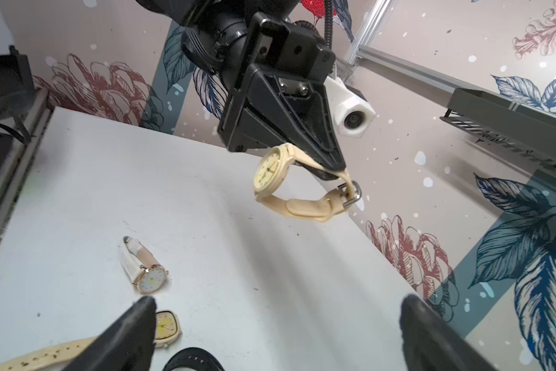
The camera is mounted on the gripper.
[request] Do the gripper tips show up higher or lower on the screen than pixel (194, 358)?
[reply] Higher
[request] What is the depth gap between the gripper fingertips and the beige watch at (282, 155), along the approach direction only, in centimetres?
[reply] 8.7 centimetres
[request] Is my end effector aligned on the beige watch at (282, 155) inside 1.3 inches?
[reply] Yes
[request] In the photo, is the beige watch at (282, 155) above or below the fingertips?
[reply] Above
